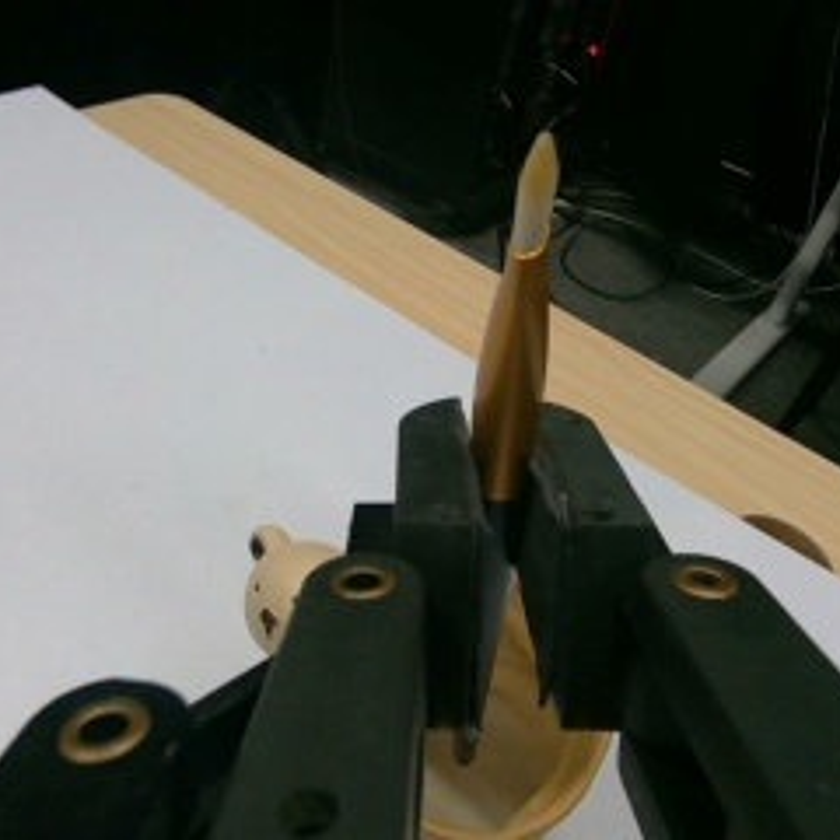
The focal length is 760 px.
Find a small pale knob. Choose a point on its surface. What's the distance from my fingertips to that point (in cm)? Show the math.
Where the fingertips would meet: pixel (485, 463), depth ~ 11.2 cm
Small pale knob: pixel (267, 582), depth ~ 15.4 cm
Ahead = object depth - fingertip depth = 15.4 - 11.2 = 4.2 cm
Right of the fingertips ~ -4.1 cm
Down from the fingertips ~ 2.7 cm
Straight-line distance = sqrt(ahead**2 + right**2 + down**2) = sqrt(4.2**2 + (-4.1)**2 + 2.7**2) = 6.5 cm
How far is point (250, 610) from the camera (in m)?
0.155
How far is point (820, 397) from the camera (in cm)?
106.1
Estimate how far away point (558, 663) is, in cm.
7.8
